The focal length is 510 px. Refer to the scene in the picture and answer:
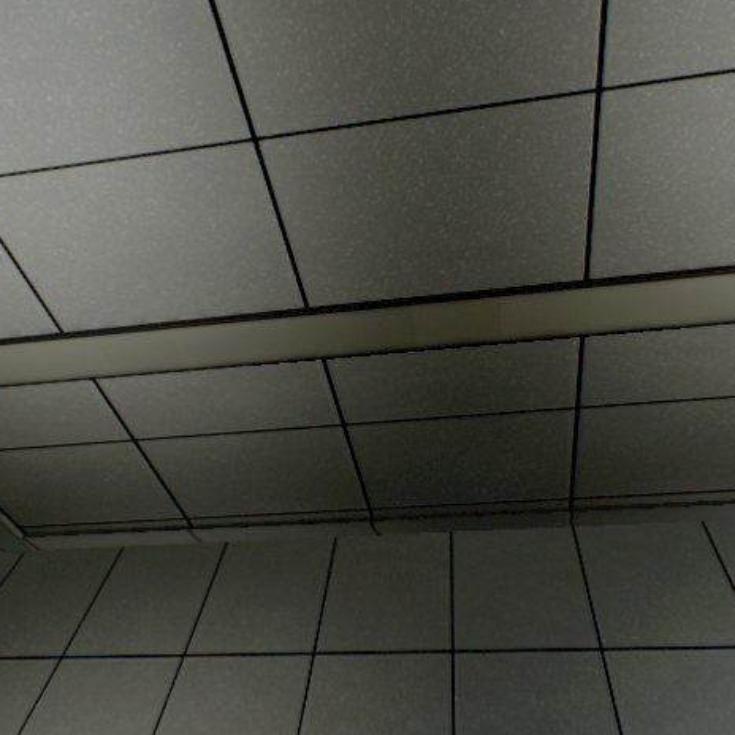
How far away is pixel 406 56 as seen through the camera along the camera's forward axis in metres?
1.10

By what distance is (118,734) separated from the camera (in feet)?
5.99

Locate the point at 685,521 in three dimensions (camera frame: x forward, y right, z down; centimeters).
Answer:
(192, 128, 62)

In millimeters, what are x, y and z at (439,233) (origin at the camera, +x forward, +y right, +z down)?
(1344, 199, -361)

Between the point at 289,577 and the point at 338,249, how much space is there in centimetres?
141

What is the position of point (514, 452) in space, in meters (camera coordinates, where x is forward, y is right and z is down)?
(1.83, 0.54, 0.31)

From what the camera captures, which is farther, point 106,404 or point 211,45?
point 106,404

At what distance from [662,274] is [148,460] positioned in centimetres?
193

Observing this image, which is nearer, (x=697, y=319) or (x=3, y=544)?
(x=697, y=319)

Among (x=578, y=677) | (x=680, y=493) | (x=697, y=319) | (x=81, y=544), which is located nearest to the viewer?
(x=697, y=319)

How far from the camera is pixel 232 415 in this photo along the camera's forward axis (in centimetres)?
188

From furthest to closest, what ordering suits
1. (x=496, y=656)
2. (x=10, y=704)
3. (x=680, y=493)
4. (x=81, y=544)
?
(x=81, y=544), (x=10, y=704), (x=680, y=493), (x=496, y=656)

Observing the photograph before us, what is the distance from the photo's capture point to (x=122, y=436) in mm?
2016

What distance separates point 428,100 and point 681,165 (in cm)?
63

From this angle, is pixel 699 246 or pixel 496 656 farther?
pixel 496 656

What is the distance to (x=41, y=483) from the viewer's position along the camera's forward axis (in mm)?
2263

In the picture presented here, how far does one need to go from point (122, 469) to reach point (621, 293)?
1952 mm

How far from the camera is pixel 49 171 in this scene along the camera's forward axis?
139 centimetres

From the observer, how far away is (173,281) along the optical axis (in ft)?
5.09

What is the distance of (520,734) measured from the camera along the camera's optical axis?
1.54 m

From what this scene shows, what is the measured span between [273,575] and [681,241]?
1927 millimetres

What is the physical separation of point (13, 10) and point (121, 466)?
153cm

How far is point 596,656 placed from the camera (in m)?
1.64
